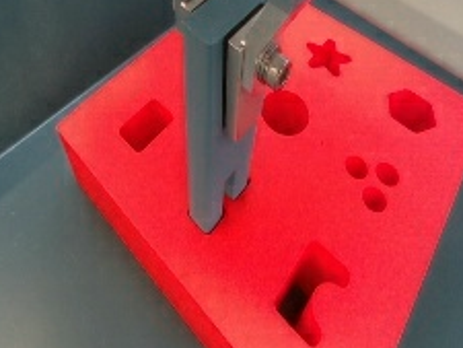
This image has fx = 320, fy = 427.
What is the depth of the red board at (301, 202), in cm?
22.4
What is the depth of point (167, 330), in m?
0.21
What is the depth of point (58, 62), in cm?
29.3
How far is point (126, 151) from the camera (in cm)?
22.1
